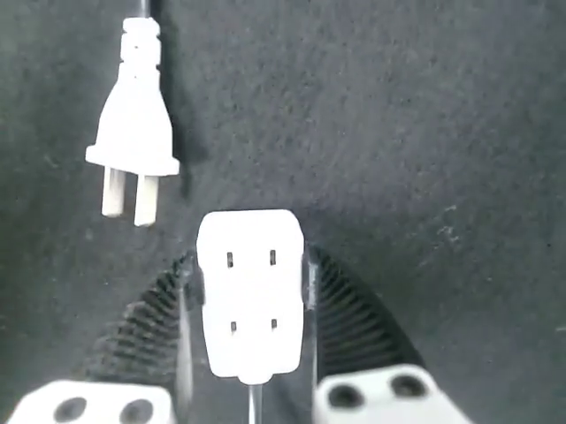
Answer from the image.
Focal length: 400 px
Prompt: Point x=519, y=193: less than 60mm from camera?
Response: Nope.

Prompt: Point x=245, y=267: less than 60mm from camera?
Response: Nope.

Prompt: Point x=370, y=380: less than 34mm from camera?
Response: Nope.

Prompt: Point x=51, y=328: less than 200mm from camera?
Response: Yep.

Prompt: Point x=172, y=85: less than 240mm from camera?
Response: Yep.

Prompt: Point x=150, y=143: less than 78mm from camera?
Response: Nope.

